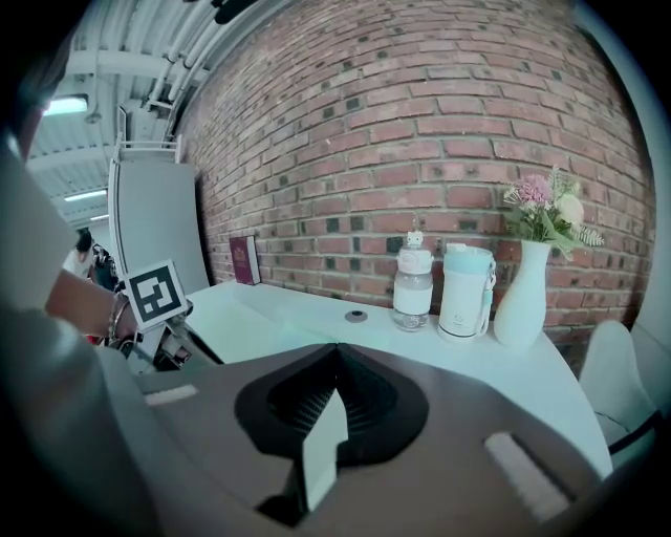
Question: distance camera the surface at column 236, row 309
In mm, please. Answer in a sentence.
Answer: The estimated depth of the surface at column 236, row 309 from the camera is 436 mm.

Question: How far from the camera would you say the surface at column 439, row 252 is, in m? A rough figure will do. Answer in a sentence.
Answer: From the viewpoint of this photo, the surface at column 439, row 252 is 0.34 m away.

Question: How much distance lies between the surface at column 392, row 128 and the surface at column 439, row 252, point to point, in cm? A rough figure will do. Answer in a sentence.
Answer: The surface at column 439, row 252 lies at a distance from the surface at column 392, row 128 of about 32 cm.

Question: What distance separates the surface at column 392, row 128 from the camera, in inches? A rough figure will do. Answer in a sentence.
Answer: The surface at column 392, row 128 is at a depth of 12 in.

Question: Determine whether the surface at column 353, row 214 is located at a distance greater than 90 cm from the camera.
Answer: No

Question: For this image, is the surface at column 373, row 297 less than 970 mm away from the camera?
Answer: Yes

